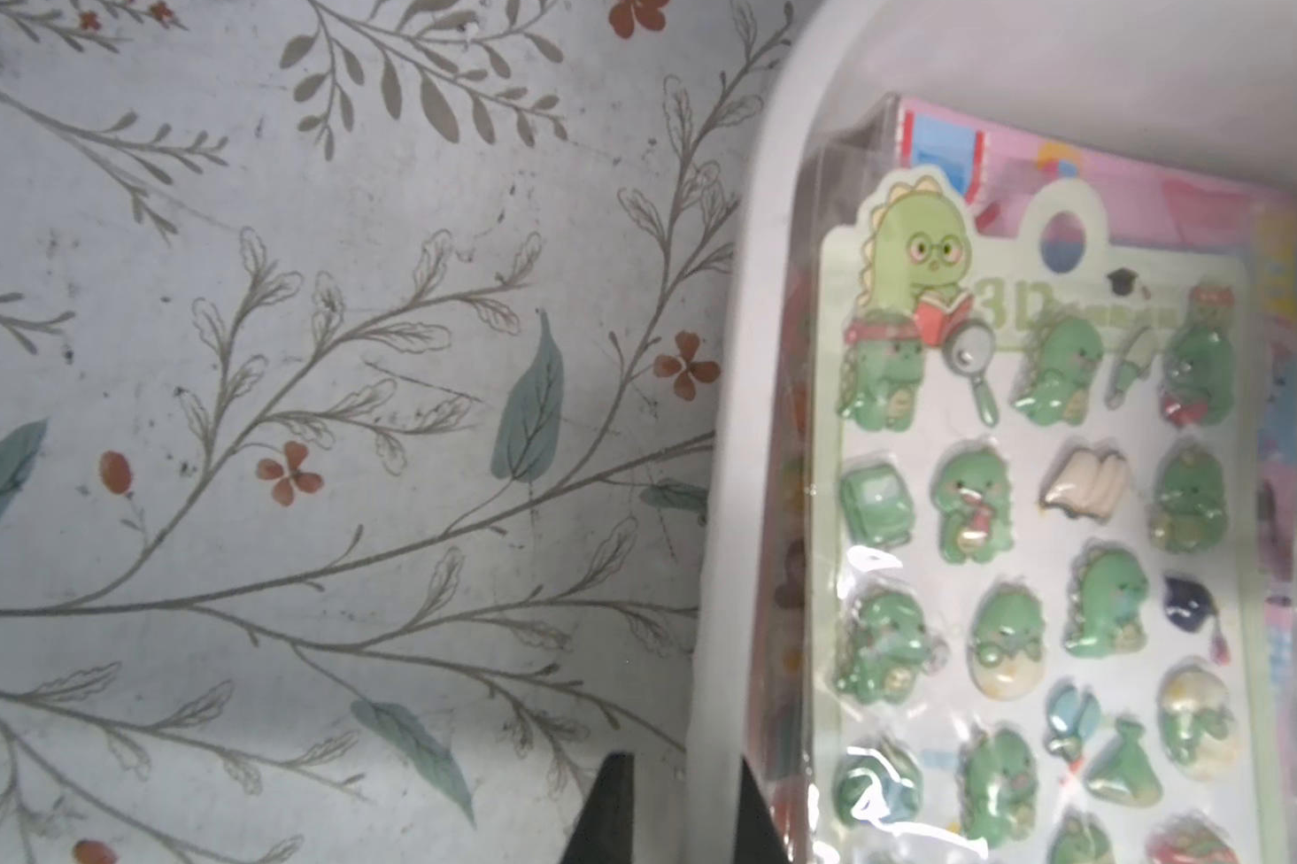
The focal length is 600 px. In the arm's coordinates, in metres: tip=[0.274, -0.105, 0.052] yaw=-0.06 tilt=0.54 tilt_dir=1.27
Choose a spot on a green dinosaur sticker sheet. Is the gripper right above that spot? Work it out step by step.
Green dinosaur sticker sheet: pixel (1044, 732)
Going straight down, the gripper lands at: (668, 783)
Error right in the picture ~ 0.067 m
Error up in the picture ~ 0.003 m
Picture right, in the arm's axes = (cos(yaw), sin(yaw)) = (cos(-0.06), sin(-0.06)) = (0.998, -0.060)
Picture up, in the arm's axes = (-sin(yaw), cos(yaw)) = (0.060, 0.998)
Move = error right * picture right + error up * picture up = 0.067 * (0.998, -0.060) + 0.003 * (0.060, 0.998) = (0.067, -0.001) m
New position = tip + move = (0.274, -0.105) + (0.067, -0.001) = (0.341, -0.106) m
Length of the move = sqrt(0.067**2 + (-0.001)**2) = 0.067 m
Lined up (within 0.02 m)? 0.067 >= 0.02, so no
